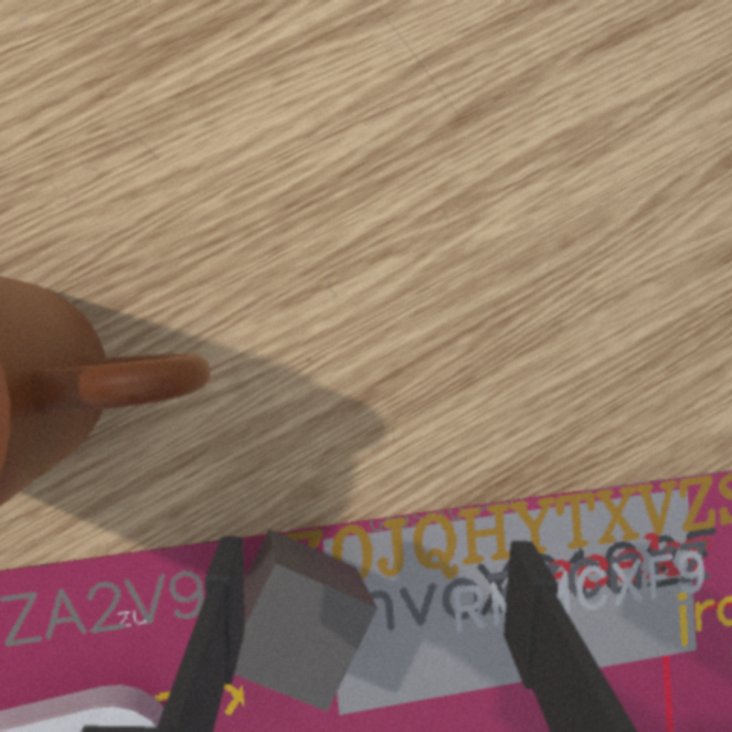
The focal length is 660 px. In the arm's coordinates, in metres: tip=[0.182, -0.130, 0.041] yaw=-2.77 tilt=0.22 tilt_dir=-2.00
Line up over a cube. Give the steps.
Cube: pixel (301, 619)
Where the gripper would land: (329, 505)
Offset right in the image ≈ -0.014 m
Offset up in the image ≈ -0.026 m
Image right, in the arm's axes = (cos(yaw), sin(yaw)) = (cos(-2.77), sin(-2.77)) = (-0.932, -0.363)
Image up, in the arm's axes = (-sin(yaw), cos(yaw)) = (0.363, -0.932)
Move = offset right * image right + offset up * image up = -0.014 * (-0.932, -0.363) + (-0.026) * (0.363, -0.932) = (0.004, 0.029) m
Target = tip + move = (0.182, -0.130) + (0.004, 0.029) = (0.186, -0.101) m
Length of the move = sqrt(0.004^2 + 0.029^2) = 0.029 m
Lined up to begin with (within 0.02 m)? 0.029 >= 0.02, so no
